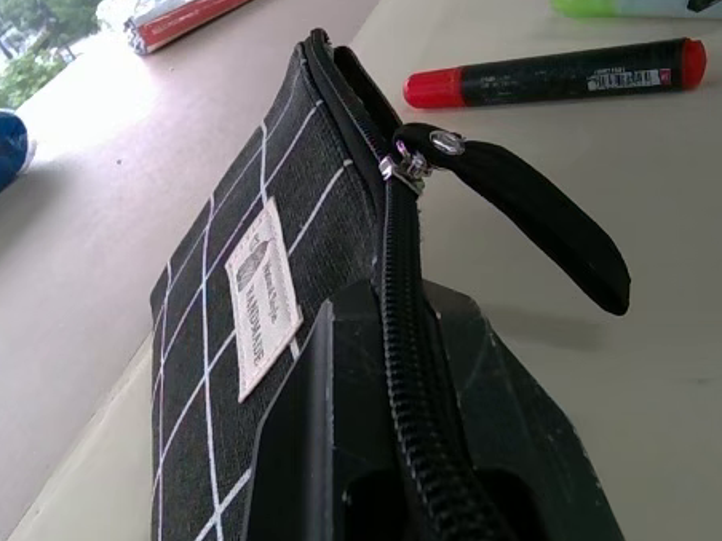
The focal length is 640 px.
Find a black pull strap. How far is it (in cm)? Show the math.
Location: (532, 217)
Opposite edges: (432, 126), (629, 288)
Size in the image = √((629 − 432)² + (288 − 126)²) = 255 px
Real size ≈ 4.9 cm
Distance = focal length × real size ÷ size in the image = 640 × 4.9 ÷ 255 = 12.3 cm
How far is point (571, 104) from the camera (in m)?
0.249
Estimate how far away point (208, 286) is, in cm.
18.5
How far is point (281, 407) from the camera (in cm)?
7.0
